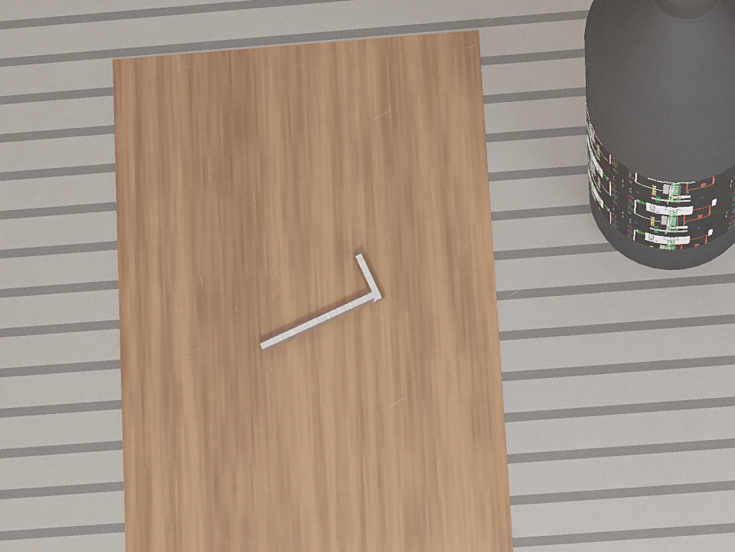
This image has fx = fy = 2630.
the hex key seen at [334, 313] depth value: 4.6 ft.
range the hex key seen at [334, 313] to pixel [628, 29]: 1.0 ft.
pixel [155, 225] range from camera: 4.7 ft.
viewer distance to pixel [622, 221]: 4.4 ft.
measured depth of pixel [590, 162]: 4.3 ft.
depth of pixel [710, 215]: 4.3 ft.
pixel [217, 547] camera depth: 4.5 ft.
